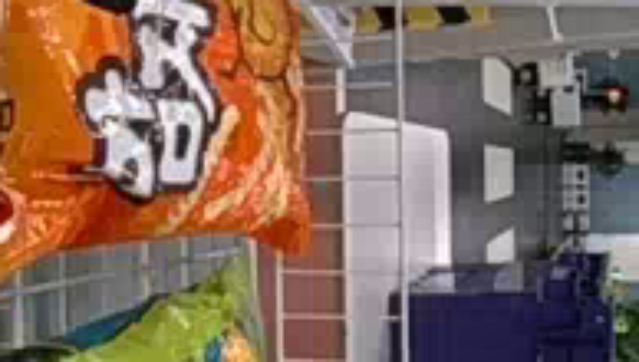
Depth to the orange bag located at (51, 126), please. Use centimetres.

The depth is 22.1 cm.

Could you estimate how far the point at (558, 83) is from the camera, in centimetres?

That's 753.2 cm.

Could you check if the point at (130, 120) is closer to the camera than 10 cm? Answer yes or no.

No

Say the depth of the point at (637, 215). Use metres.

It's roughly 7.614 m from the lens.

